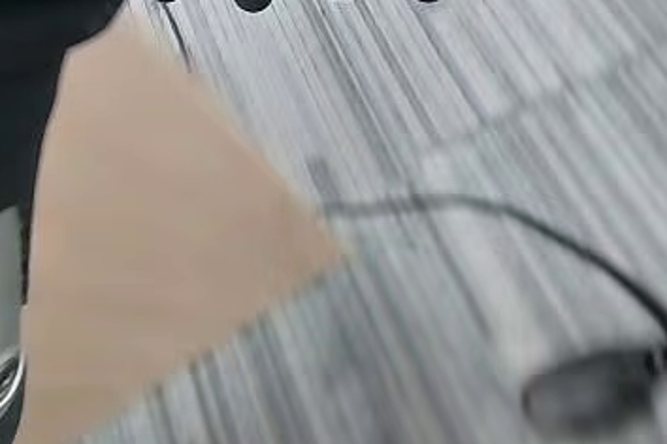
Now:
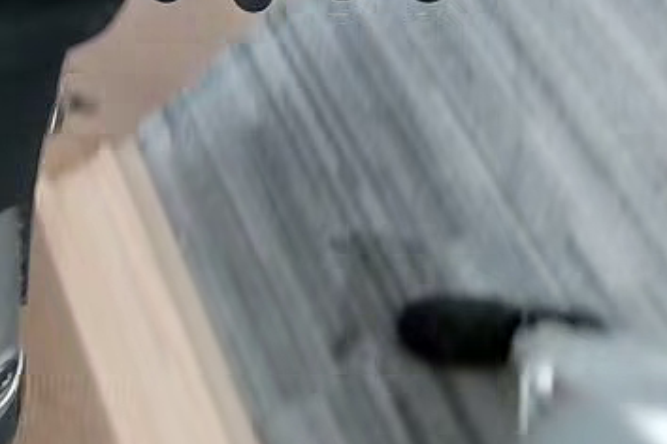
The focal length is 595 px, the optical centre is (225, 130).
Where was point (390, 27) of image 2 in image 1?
[320, 407]
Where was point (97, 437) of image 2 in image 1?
out of view
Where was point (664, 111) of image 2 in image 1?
out of view
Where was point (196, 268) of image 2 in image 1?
out of view
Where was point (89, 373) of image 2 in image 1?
out of view
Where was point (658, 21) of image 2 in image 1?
out of view
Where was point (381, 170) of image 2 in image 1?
out of view
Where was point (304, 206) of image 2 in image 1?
out of view
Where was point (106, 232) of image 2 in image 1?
out of view
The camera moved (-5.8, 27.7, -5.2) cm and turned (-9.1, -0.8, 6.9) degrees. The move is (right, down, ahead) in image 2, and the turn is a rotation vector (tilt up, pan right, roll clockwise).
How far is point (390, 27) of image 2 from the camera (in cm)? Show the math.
Match in image 1: (320, 407)
Lens distortion: small
With the camera's turn undone = (320, 407) rotated by (9.1, 0.8, -6.9) degrees = (348, 287)
Disparity in y = 287 − 27 = 260 px
Pixels from centre = 287 − 130 = 157 px
Depth = (focal length × move down − pixels from centre × move ahead) ÷ disparity = (595 × 27.7 − 157 × (-5.2)) ÷ 260 = (16481.5 − (-816.4)) ÷ 260 = 17297.9 ÷ 260 = 66.5 cm
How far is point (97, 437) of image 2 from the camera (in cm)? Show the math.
Match in image 1: out of view, so can't triangulate
Estimated depth ≈ 62.0 cm
